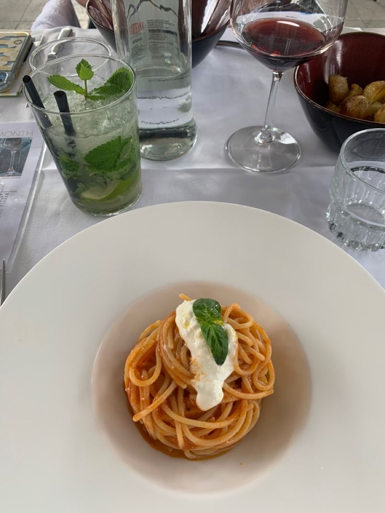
Between the pasta on plate at (199,378) and the mint sprig at (97,93), the distance is 21.3 centimeters.
Between the tall drinking glass at (92,132) and the lime slice at (105,191), the distance is 5.2 centimeters.
The true width of the black straw at (36,100) is 0.7 centimeters.
